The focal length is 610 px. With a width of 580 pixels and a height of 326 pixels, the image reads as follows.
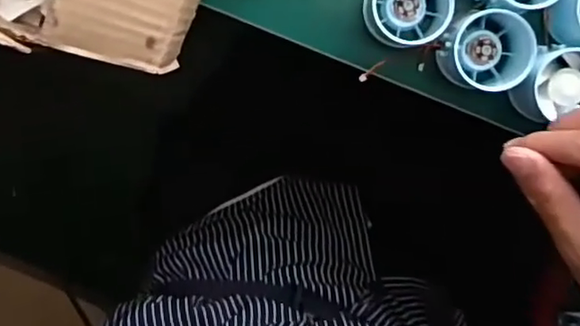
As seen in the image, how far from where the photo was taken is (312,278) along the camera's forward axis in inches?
22.36

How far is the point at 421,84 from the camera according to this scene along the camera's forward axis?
0.440 meters

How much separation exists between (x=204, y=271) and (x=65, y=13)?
0.311 m

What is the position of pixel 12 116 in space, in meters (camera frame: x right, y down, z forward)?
(-0.578, -0.100, 1.248)

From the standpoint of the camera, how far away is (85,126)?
4.352 feet

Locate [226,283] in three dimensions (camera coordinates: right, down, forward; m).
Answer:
(-0.057, 0.105, 0.555)

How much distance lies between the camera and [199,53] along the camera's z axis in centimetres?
63.0

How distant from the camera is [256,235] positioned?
1.922ft

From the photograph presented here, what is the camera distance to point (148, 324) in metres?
0.512

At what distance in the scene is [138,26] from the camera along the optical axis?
358 mm

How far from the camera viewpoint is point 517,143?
32.6cm

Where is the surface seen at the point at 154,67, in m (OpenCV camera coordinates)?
(-0.086, -0.061, 0.380)

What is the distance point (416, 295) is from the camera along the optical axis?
63.0 cm
